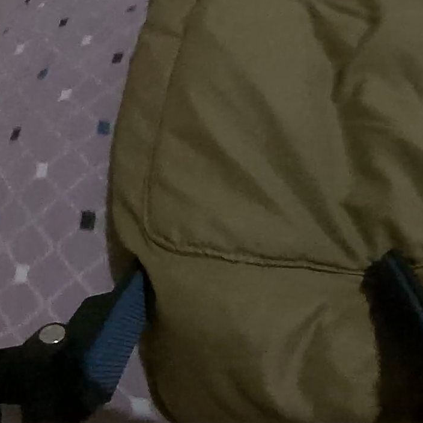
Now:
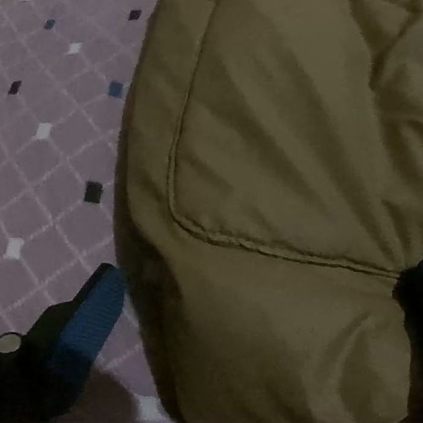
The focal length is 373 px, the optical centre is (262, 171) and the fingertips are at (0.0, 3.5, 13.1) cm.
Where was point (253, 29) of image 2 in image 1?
[212, 60]
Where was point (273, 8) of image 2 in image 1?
[232, 36]
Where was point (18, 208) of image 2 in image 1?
[24, 238]
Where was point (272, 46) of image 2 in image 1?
[230, 74]
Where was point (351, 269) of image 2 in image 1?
[311, 269]
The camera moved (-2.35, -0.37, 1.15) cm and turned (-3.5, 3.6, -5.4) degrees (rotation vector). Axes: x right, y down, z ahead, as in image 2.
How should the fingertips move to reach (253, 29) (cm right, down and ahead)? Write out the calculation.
Same point in image 1: (212, 60)
Lens distortion: small
Without the rotation = (212, 60) rotated by (3.5, -3.6, 5.4) degrees = (199, 28)
Disparity in x = 199 - 253 = -54 px
Pixels from centre = 199 - 262 = -63 px
Depth = (focal length * move right - pixels from centre * move ahead) / disparity = (373 * (-2.35) - (-63) * 1.15) / (-54) = (-876.55 - (-72.45)) / (-54) = -804.1 / (-54) = 14.9 cm
Right of the camera: about -0.4 cm
Down from the camera: about -6.0 cm
From the fingertips = (right, down, depth) - fingertips = (-0.4, -6.0, 14.9) - (0.0, 3.5, 13.1) = (-0.4, -9.5, 1.8) cm
Between the fingers? no
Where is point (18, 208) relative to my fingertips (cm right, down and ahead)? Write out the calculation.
Same point in image 1: (24, 238)
Lens distortion: too large to triangulate
Depth: about 14.2 cm
Right of the camera: about -11.0 cm
Down from the camera: about 1.7 cm
From the fingertips = (right, down, depth) - fingertips = (-11.0, 1.7, 14.2) - (0.0, 3.5, 13.1) = (-11.0, -1.8, 1.1) cm
Between the fingers? no
